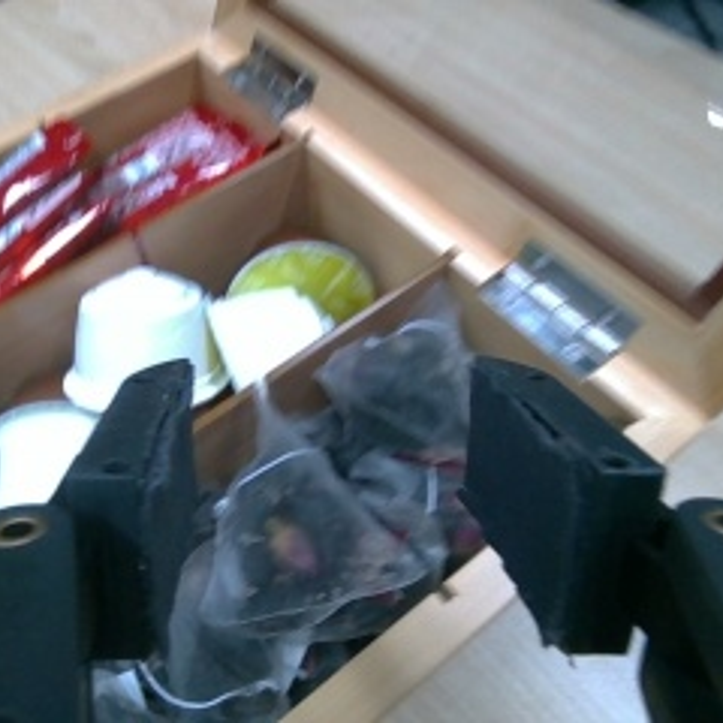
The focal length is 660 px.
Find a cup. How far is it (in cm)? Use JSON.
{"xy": [143, 311], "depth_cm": 18.9}
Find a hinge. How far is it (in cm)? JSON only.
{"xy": [558, 308], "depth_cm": 18.1}
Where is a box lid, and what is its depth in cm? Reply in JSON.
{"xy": [679, 203], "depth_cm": 29.6}
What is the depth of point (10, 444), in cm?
18.8
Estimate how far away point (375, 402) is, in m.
0.169
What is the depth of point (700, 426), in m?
0.161
